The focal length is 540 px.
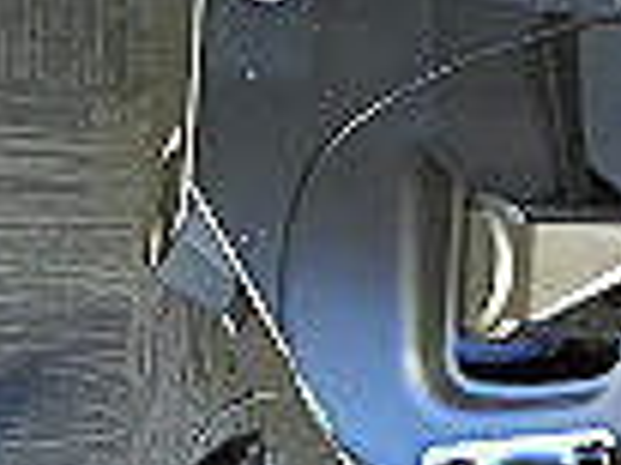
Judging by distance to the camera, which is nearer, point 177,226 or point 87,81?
point 177,226

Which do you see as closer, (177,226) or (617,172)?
(177,226)

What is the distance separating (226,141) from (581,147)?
15.27 inches

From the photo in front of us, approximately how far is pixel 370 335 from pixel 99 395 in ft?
1.288

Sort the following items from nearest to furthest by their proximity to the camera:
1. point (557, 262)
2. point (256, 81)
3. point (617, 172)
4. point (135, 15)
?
point (557, 262) < point (256, 81) < point (617, 172) < point (135, 15)

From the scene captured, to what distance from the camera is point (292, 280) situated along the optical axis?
44.3 cm

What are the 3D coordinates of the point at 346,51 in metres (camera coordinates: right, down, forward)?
(0.033, -0.164, 0.487)

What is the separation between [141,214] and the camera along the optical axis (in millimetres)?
697

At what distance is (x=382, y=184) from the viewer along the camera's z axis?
48.2 centimetres

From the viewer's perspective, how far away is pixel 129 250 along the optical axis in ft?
2.267

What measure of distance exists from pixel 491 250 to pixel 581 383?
0.184m

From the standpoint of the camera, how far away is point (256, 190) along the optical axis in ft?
1.454

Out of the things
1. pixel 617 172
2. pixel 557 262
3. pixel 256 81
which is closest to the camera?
pixel 557 262

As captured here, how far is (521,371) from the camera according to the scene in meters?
0.508

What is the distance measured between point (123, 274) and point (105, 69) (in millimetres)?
258

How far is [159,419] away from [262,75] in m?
0.467

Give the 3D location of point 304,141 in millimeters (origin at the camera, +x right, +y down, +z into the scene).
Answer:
(-4, -77, 462)

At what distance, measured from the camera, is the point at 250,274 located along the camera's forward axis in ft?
1.421

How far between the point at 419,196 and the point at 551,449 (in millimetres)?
275

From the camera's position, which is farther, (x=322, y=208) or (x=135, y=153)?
(x=135, y=153)

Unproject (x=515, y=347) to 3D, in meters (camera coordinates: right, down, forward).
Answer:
(0.207, 0.116, 0.534)

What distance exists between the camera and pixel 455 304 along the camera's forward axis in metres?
0.454

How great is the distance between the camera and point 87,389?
26.29 inches
